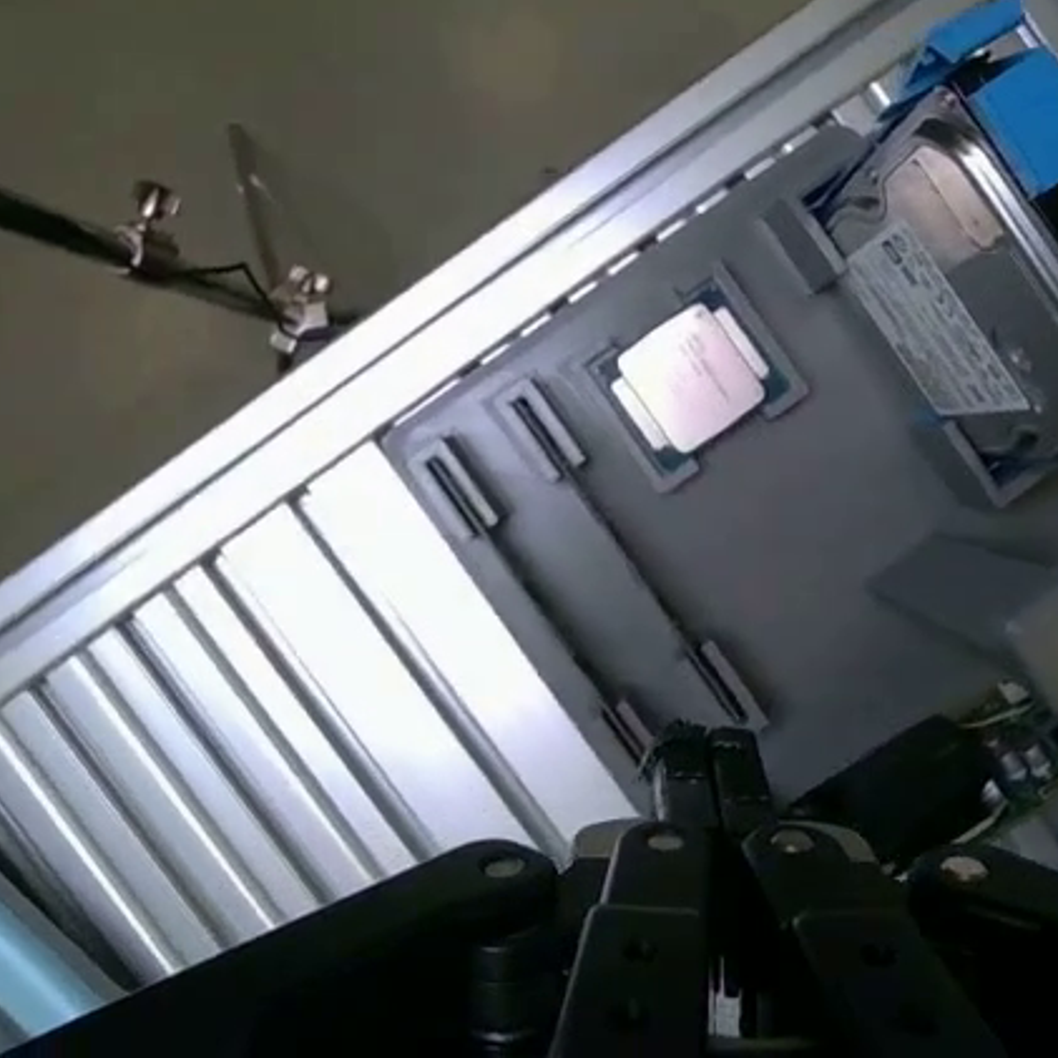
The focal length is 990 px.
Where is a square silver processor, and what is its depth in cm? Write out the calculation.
Pixel: (694, 378)
Edge pixels: (632, 422), (748, 337)
Span in pixels = √((748 − 632)² + (422 − 337)²) = 144 px
Actual span ≈ 5.0 cm
Depth = focal length × actual span ÷ span in pixels = 990 × 5.0 ÷ 144 = 34.4 cm
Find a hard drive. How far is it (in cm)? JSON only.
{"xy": [961, 272], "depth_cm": 25.0}
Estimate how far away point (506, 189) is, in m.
1.193
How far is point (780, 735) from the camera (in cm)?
35.6
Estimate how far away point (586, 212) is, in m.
0.367
